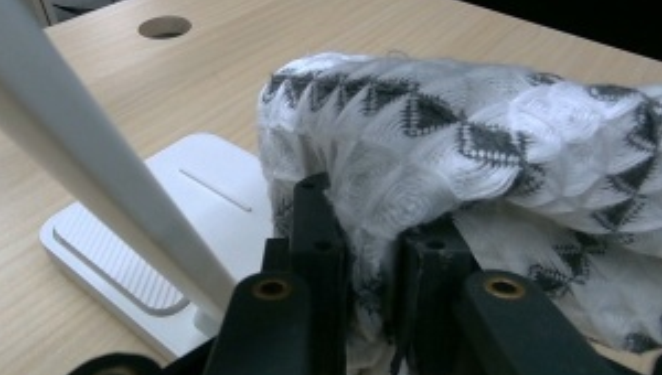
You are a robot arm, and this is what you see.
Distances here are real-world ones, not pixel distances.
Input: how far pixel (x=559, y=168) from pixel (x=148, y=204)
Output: It comes to 7.5 cm.
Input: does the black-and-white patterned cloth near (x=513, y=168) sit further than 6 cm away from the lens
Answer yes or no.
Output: yes
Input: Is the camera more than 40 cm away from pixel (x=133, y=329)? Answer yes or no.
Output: no
